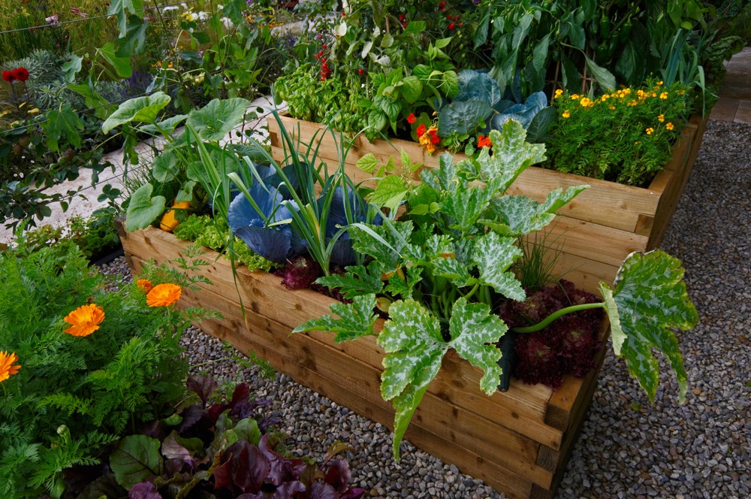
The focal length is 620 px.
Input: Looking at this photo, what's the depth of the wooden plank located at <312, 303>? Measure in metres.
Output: 1.942
